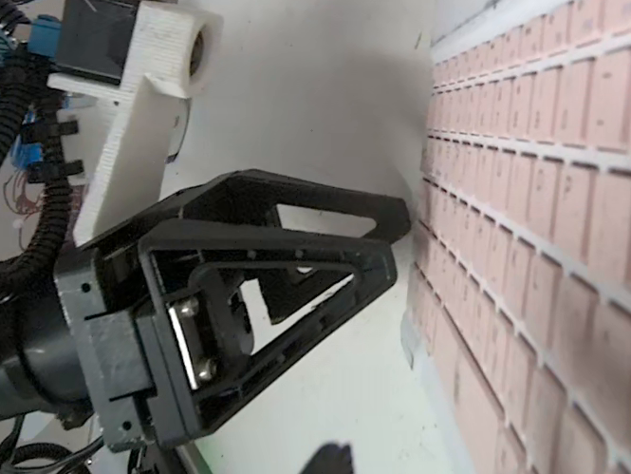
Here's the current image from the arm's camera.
Q1. I'm trying to figure out if the surface at (30, 376) or the surface at (205, 257) is closer to the camera. Which? Use a full sentence.
A1. Looking at the surface at (30, 376) and the surface at (205, 257), the camera sits closer to the surface at (205, 257).

Q2. In this picture, how far from the camera is the surface at (542, 380)? [millimetres] Use a full sentence.
A2. In this image, the depth of the surface at (542, 380) is roughly 111 millimeters.

Q3. Does the surface at (43, 330) fall at a range of less than 600 millimeters from the camera? Write 1 for yes and 0 for no.
A3. 1

Q4. which is deeper the surface at (181, 331) or the surface at (7, 350)
Use a full sentence.
A4. Of the surface at (181, 331) and the surface at (7, 350), the one farther from the camera is the surface at (7, 350).

Q5. How far is the surface at (542, 380) away from the surface at (205, 257)? [millimetres] Use a full sentence.
A5. The surface at (205, 257) lies at a distance from the surface at (542, 380) of about 146 millimeters.

Q6. What distance separates the surface at (569, 178) from the camera? [millimetres] Use a full sentence.
A6. The range from the camera to the surface at (569, 178) is 105 millimeters.

Q7. Taking depth into account, what's the distance between the surface at (43, 330) and the surface at (7, 350)? [millimetres] Use a full sentence.
A7. The surface at (43, 330) and the surface at (7, 350) are 14 millimeters apart.

